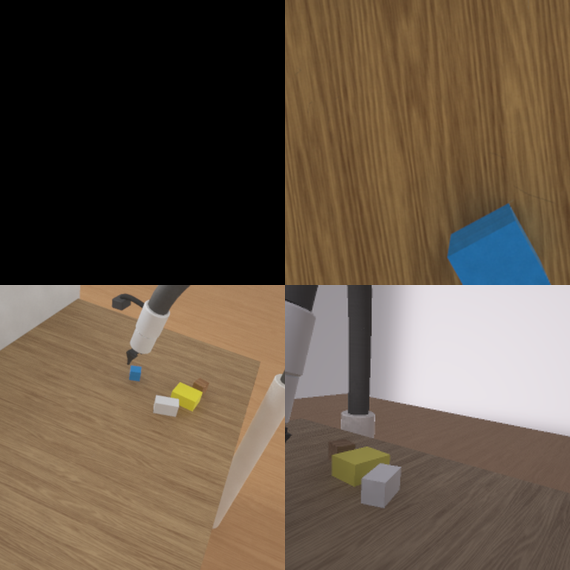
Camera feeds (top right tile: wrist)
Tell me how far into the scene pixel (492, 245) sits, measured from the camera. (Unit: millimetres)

Approximately 174 mm

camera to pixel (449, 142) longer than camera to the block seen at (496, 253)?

Yep

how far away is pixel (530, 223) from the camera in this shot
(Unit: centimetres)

Approximately 20.3 cm

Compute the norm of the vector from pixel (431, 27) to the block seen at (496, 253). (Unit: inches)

Approximately 4.1 in

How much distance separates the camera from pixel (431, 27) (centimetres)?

Approximately 20.0 cm

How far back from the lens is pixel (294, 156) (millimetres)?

Approximately 211 mm

